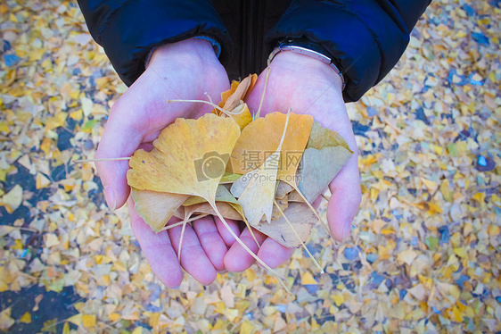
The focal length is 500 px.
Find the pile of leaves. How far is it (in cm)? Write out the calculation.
Location: (231, 172)
Endpoints: (127, 176), (349, 158)
Apparent span = √((349 − 127)² + (176 − 158)²) = 223 px
True span ≈ 15.2 cm
Distance from the camera = focal length × true span ÷ apparent span = 500 × 15.2 ÷ 223 = 34.1 cm
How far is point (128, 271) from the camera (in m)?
0.495
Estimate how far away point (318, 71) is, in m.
0.376
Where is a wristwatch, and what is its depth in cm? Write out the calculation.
Location: (307, 51)
Endpoints: (278, 42), (341, 67)
Apparent span = √((341 − 278)² + (67 − 42)²) = 68 px
True span ≈ 5.2 cm
Distance from the camera = focal length × true span ÷ apparent span = 500 × 5.2 ÷ 68 = 38.2 cm
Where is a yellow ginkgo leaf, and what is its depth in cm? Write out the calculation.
Location: (189, 162)
Endpoints: (157, 138), (285, 287)
Apparent span = √((285 − 157)² + (287 − 138)²) = 196 px
True span ≈ 13.4 cm
Distance from the camera = focal length × true span ÷ apparent span = 500 × 13.4 ÷ 196 = 34.2 cm
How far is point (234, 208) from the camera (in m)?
0.340
